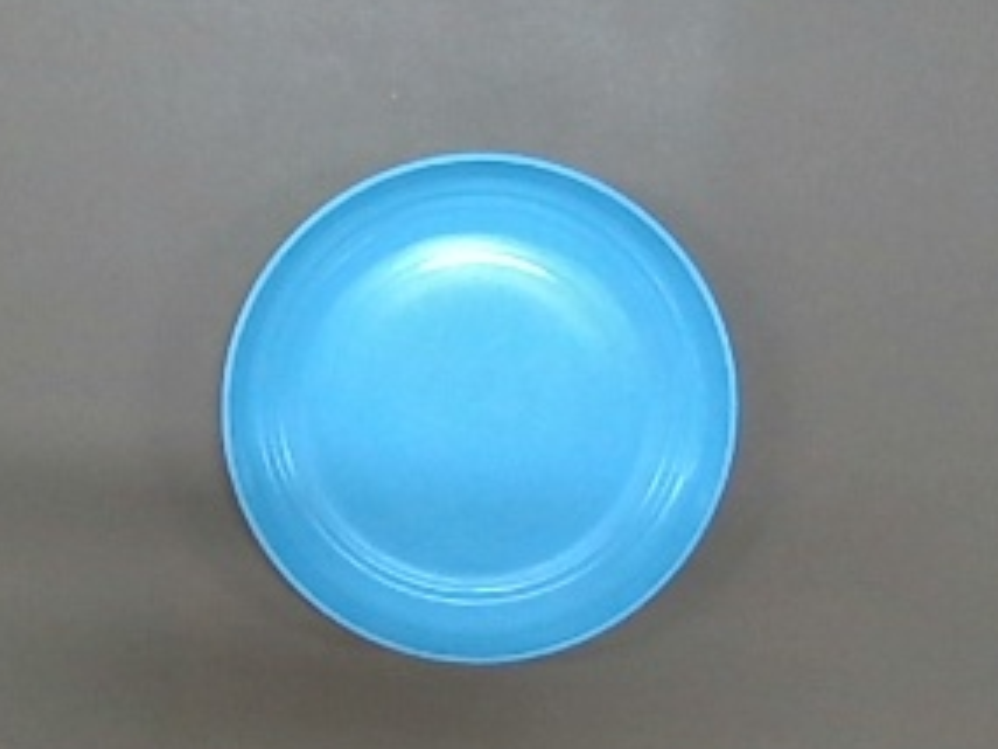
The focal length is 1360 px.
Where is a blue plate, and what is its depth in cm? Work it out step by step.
Position in the image: (474, 376)
Edge pixels: (222, 407), (737, 407)
Apparent size = 737 − 222 = 515 px
Actual size ≈ 19.8 cm
Distance = focal length × actual size / apparent size = 1360 × 19.8 / 515 = 52.3 cm
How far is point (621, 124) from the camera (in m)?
0.538
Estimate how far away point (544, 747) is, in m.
0.555
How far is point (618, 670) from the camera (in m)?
0.554
